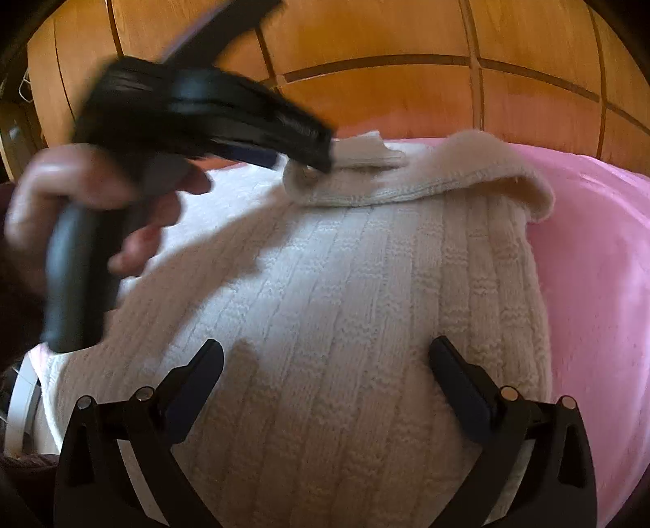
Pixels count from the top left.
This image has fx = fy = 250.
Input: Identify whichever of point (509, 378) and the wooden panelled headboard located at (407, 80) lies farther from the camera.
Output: the wooden panelled headboard located at (407, 80)
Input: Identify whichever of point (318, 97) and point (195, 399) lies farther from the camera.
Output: point (318, 97)
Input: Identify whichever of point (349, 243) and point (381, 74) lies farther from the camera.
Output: point (381, 74)
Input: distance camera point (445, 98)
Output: 13.6 in
